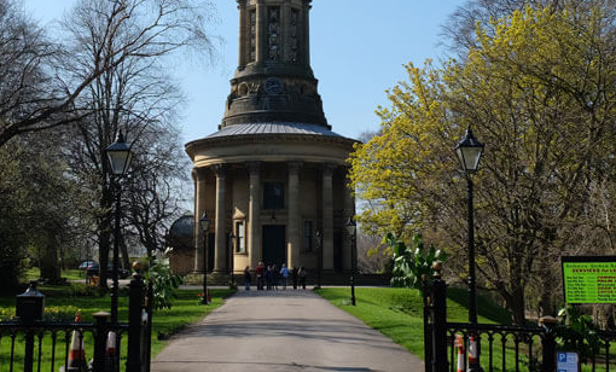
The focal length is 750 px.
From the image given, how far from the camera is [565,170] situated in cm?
2097

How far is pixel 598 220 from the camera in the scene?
1880 centimetres

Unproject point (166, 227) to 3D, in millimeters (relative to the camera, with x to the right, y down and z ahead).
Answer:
(-9806, 2874, 51477)

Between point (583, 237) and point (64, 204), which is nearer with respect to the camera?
point (583, 237)

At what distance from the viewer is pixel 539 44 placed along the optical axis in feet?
73.5

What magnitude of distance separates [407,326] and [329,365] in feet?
26.1

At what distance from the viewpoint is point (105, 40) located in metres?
22.1

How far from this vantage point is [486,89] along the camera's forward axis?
2233 centimetres

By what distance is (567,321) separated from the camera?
37.3 feet

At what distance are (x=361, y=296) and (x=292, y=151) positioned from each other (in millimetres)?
21589

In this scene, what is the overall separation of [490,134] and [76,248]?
24.5 m

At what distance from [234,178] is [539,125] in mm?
39498

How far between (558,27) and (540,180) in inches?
218

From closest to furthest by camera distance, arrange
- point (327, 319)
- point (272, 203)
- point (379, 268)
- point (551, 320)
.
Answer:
point (551, 320), point (327, 319), point (272, 203), point (379, 268)

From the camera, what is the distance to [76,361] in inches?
461

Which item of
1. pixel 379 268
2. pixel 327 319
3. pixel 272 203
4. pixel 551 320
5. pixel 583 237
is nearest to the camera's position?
pixel 551 320

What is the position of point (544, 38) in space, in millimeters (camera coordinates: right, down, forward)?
(6989, -4393, 22394)

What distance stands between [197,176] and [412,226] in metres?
36.3

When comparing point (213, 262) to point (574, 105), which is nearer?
point (574, 105)

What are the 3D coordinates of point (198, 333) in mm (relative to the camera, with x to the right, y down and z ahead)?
(-2664, 3594, 18278)

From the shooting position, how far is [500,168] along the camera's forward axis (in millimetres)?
20609

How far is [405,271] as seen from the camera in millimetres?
13339

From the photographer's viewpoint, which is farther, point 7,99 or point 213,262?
point 213,262
